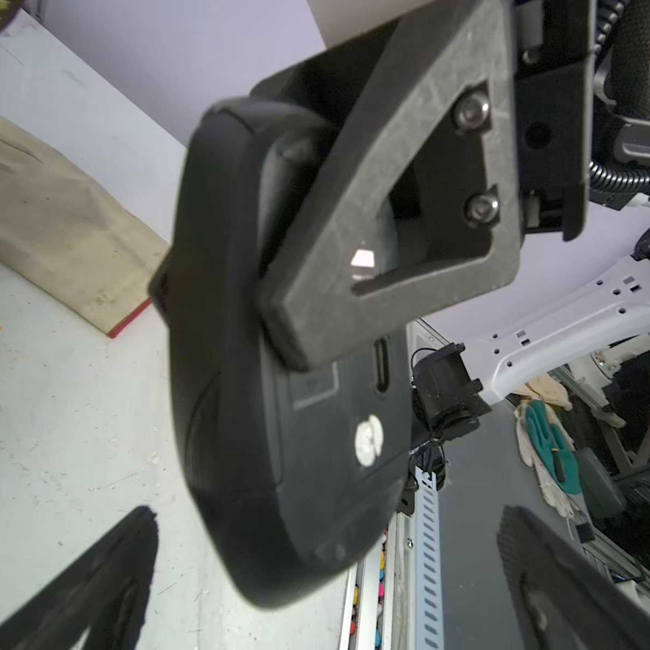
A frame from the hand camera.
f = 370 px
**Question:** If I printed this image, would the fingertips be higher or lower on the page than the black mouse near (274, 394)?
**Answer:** Lower

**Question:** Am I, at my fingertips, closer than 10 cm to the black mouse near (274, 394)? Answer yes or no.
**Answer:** Yes

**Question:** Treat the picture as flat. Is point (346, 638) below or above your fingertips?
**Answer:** Below

